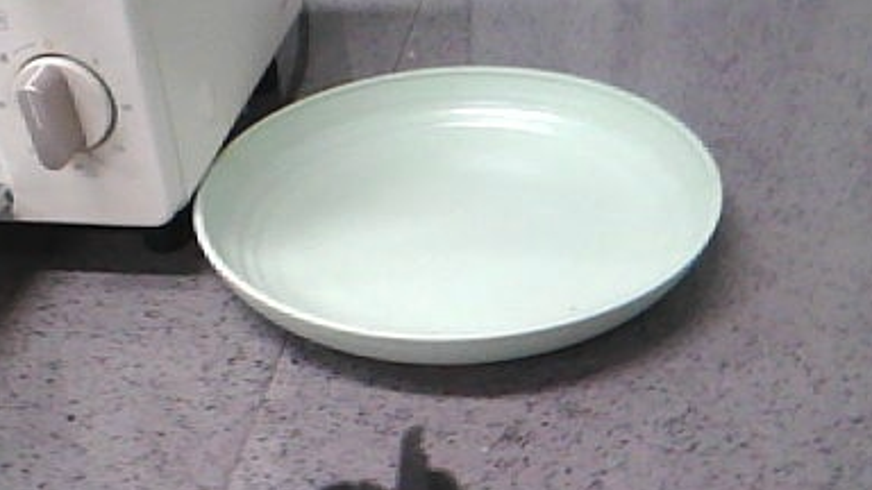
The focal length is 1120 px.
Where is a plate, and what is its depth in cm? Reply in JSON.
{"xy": [455, 216], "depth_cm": 44.6}
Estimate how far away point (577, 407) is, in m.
0.355
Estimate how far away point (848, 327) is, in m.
0.377
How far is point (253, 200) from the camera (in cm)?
44.6
